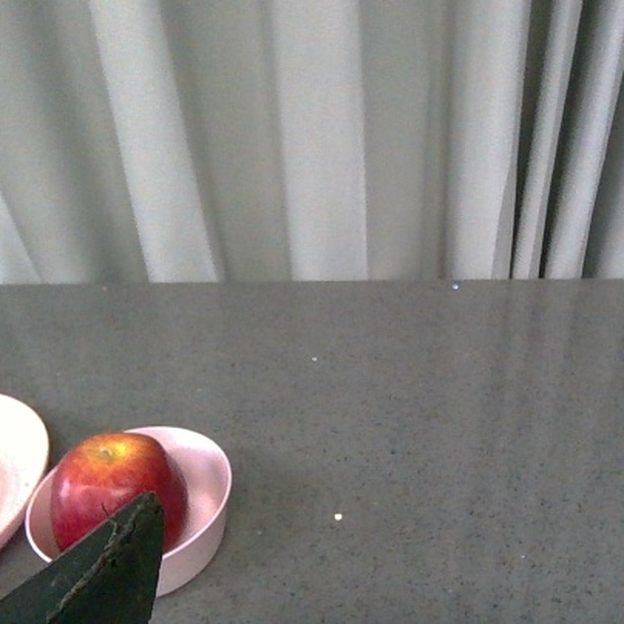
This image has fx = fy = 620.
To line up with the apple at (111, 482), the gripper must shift left.
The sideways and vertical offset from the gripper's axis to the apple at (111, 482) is 151 millimetres to the left and 155 millimetres down.
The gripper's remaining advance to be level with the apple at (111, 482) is 189 millimetres.
